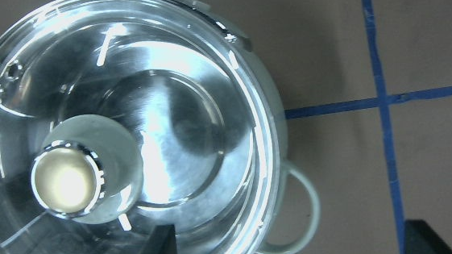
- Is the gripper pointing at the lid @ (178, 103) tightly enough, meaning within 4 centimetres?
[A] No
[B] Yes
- A
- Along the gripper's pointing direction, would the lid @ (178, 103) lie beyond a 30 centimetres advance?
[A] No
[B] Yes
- A
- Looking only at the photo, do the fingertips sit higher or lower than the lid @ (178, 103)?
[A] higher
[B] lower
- B
